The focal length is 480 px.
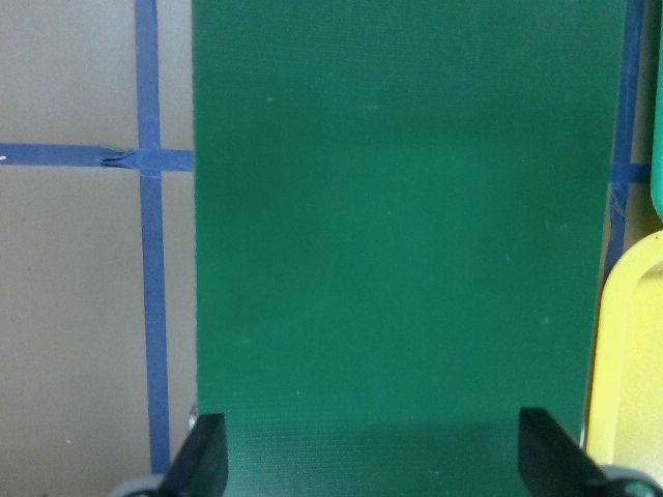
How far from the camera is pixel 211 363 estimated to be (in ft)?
0.572

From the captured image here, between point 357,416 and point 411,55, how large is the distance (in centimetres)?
13.3

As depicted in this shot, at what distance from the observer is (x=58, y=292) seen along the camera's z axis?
233 millimetres

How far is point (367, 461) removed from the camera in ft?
0.608

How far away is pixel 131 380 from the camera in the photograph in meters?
0.242

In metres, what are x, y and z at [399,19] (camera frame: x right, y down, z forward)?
(0.022, -0.078, 0.164)

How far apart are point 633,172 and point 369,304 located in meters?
0.164

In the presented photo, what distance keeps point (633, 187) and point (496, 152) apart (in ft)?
0.389

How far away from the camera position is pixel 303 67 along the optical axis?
0.536 feet

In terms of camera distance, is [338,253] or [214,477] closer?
[214,477]

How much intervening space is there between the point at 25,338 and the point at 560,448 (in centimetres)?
23.8

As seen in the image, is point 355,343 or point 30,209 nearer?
point 355,343

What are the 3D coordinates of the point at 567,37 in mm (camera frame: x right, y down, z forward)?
(82, -74, 168)

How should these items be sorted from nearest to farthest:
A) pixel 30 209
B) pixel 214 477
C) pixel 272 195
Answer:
pixel 214 477, pixel 272 195, pixel 30 209

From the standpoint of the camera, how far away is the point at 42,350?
23.7 cm

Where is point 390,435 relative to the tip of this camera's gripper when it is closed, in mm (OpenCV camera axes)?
(10, 14, 24)

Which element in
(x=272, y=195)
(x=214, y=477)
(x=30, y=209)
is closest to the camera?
(x=214, y=477)

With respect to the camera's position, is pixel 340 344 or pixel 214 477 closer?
pixel 214 477

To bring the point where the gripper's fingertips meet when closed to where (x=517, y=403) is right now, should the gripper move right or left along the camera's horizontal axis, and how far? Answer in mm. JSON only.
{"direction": "right", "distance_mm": 59}

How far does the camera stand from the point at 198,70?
0.160 meters

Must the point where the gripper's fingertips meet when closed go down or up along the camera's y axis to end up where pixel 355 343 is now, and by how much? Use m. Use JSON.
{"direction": "up", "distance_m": 0.023}

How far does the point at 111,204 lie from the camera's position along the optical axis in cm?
22.9

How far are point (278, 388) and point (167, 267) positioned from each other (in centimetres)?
9.3

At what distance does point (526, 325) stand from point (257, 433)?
109 mm

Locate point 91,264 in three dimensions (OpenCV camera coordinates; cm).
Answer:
(-11.7, 0.8, 23.2)

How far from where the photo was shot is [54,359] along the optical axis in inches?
9.35

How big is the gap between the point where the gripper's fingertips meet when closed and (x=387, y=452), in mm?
34
